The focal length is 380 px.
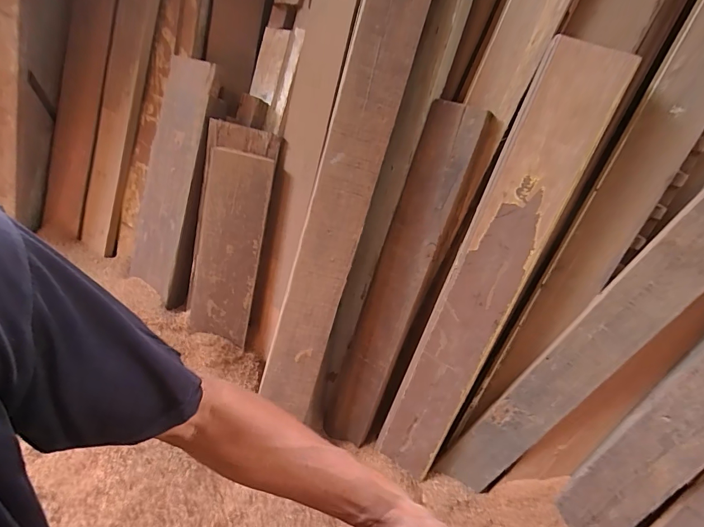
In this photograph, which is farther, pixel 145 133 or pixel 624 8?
pixel 145 133

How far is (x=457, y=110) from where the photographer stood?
0.73m

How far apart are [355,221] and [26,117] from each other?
779 mm

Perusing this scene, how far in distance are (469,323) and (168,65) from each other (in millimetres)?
792

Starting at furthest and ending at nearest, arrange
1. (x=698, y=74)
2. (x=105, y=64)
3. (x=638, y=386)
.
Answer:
(x=105, y=64), (x=638, y=386), (x=698, y=74)

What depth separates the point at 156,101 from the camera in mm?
812

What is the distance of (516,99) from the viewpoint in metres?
0.74

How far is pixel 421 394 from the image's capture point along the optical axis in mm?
816

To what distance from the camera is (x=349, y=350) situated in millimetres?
918

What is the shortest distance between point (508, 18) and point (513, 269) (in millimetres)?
486

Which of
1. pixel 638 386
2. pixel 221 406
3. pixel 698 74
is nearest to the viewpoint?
pixel 221 406

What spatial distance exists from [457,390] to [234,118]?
728 millimetres

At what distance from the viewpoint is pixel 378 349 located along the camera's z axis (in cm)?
86.4

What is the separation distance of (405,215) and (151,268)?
0.58 m

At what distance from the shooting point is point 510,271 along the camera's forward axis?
2.331ft

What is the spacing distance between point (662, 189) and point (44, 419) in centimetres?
89.2

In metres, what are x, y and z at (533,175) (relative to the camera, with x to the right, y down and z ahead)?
(0.318, -0.153, 0.668)

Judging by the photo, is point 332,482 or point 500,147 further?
point 500,147

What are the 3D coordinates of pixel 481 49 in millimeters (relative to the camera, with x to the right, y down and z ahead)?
(282, -467, 843)

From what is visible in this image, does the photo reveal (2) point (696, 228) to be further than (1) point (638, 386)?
No

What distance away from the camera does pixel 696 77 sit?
2.044ft

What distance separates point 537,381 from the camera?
76.2 cm

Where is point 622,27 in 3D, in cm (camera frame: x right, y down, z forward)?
(47.0, -41.0, 67.1)
